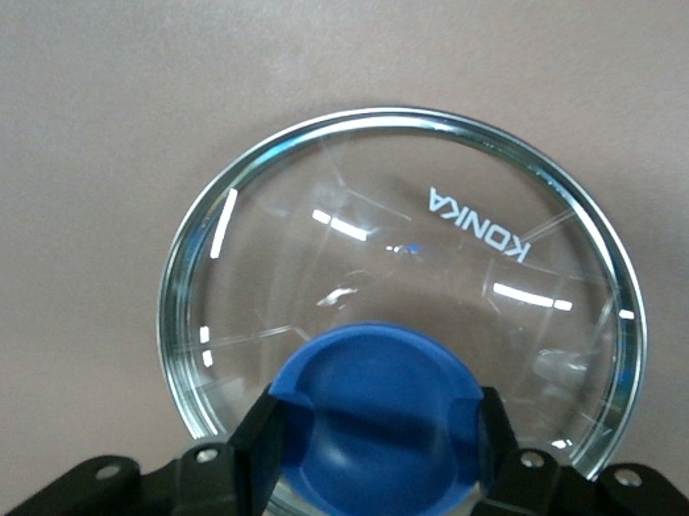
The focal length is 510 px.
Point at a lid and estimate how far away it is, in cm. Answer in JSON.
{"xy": [419, 221], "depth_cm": 17.5}
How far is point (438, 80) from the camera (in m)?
0.173
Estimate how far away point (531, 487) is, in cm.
10.4
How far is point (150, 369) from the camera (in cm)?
20.6
